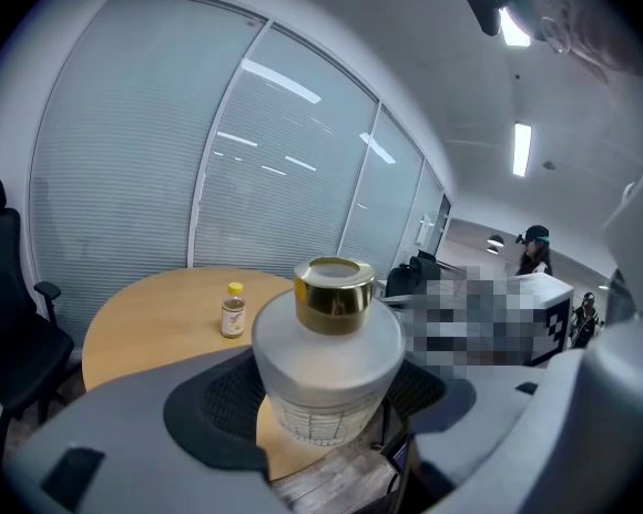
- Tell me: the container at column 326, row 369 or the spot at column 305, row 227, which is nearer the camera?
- That's the container at column 326, row 369.
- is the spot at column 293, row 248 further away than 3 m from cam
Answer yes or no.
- No
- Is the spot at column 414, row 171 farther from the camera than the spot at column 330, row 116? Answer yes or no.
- Yes
